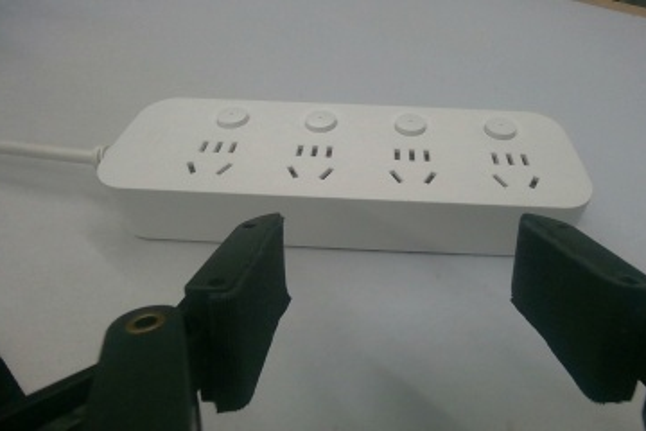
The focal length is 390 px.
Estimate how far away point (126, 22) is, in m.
0.329
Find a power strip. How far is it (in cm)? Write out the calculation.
Location: (402, 178)
Edge pixels: (99, 167), (591, 186)
Apparent span = sqrt((591 - 99)^2 + (186 - 167)^2) = 492 px
Actual span ≈ 19.9 cm
Distance from the camera = focal length * actual span / apparent span = 390 * 19.9 / 492 = 15.8 cm
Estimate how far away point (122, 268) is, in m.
0.162
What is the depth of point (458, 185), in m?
0.152
